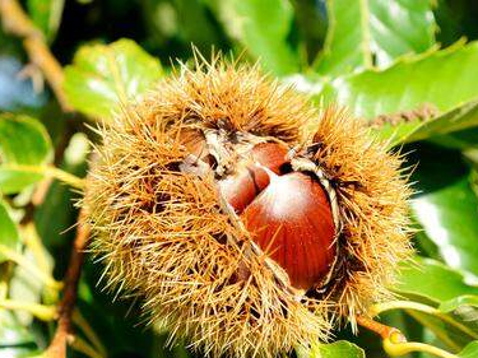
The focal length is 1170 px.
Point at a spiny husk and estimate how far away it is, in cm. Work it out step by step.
Pixel: (209, 243)
Endpoints: (92, 172), (393, 266)
Size in the image = √((393 − 92)² + (266 − 172)²) = 315 px
Physical size ≈ 7.7 cm
Depth = focal length × physical size / size in the image = 1170 × 7.7 / 315 = 28.6 cm
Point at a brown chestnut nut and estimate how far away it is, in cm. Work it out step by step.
Pixel: (295, 227)
Endpoints: (269, 171), (315, 286)
Size in the image = √((315 − 269)² + (286 − 171)²) = 124 px
Physical size ≈ 3.0 cm
Depth = focal length × physical size / size in the image = 1170 × 3.0 / 124 = 28.3 cm
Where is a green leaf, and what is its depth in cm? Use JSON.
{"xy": [472, 88], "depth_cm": 33.4}
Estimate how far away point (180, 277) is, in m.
0.278
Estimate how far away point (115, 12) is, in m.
0.474
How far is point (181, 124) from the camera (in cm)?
29.2
